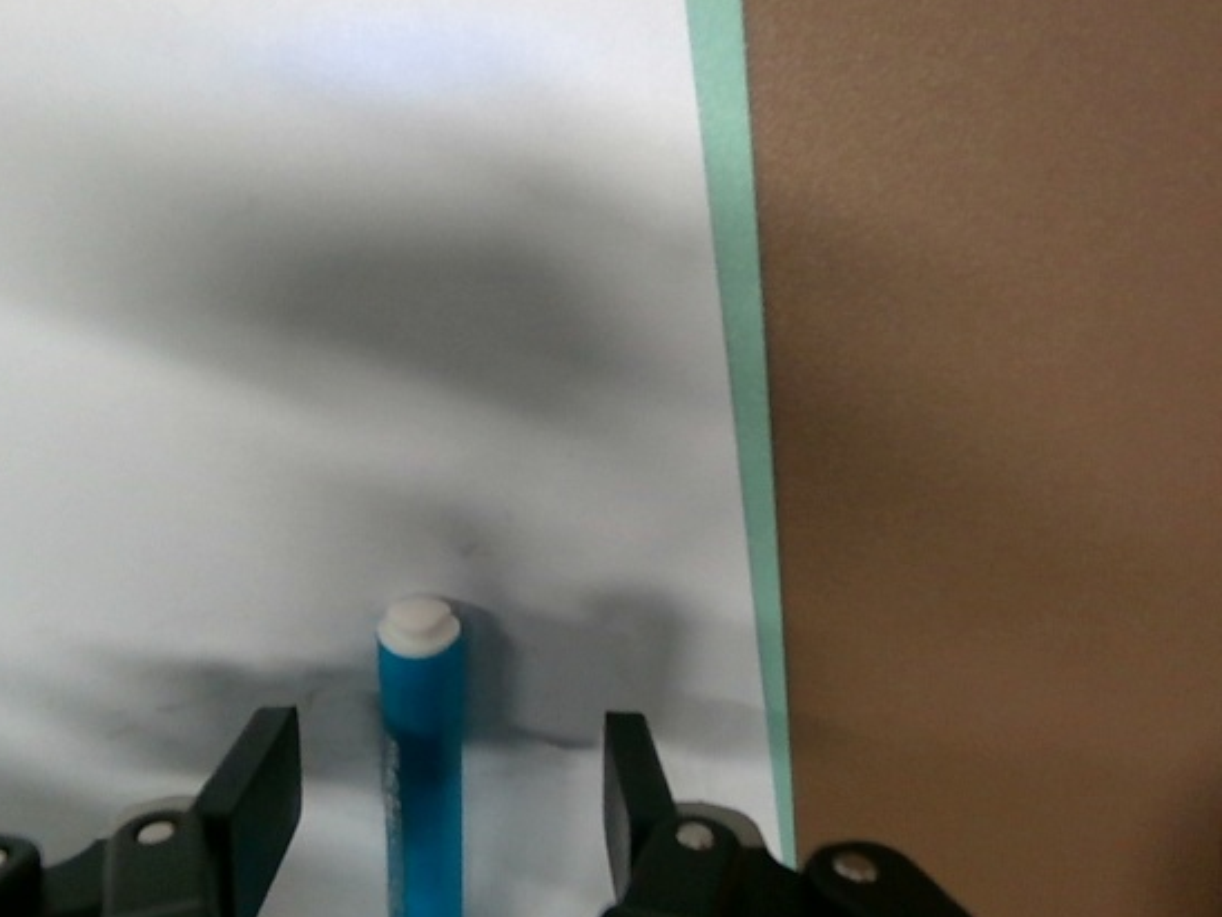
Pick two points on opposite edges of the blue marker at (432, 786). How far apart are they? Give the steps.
Actual size ≈ 1.5 cm
Endpoints: (384, 786), (462, 786)
Size in pixels = 462 - 384 = 78 px
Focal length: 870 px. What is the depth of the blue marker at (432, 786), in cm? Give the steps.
Depth = focal length * actual size / size in pixels = 870 * 1.5 / 78 = 16.7 cm
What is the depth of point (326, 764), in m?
0.177
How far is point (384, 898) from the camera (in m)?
0.188
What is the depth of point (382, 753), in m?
0.168
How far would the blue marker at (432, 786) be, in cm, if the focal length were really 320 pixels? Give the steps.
Depth = focal length * actual size / size in pixels = 320 * 1.5 / 78 = 6.2 cm
